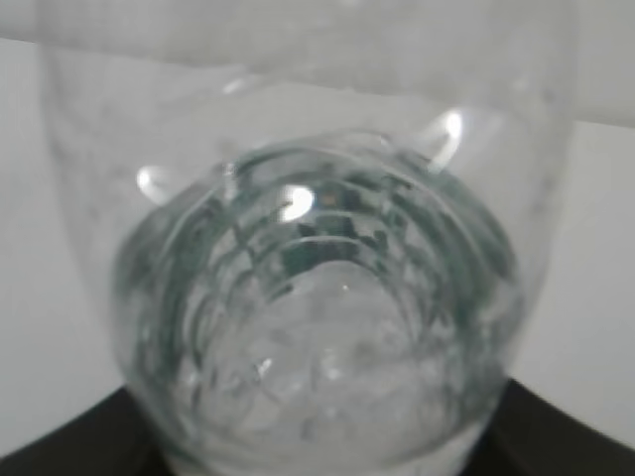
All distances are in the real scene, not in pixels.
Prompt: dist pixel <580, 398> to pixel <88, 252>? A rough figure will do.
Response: approximately 26 cm

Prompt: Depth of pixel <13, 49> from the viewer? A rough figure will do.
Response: approximately 51 cm

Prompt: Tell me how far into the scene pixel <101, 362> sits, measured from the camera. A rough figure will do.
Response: approximately 22 cm

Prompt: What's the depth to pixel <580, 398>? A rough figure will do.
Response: approximately 21 cm

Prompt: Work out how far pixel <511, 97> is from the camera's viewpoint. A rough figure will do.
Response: approximately 40 cm

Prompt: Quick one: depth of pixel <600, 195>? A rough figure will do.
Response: approximately 33 cm

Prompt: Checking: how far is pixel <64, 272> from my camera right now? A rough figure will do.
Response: approximately 27 cm

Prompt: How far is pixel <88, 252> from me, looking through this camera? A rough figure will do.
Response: approximately 28 cm

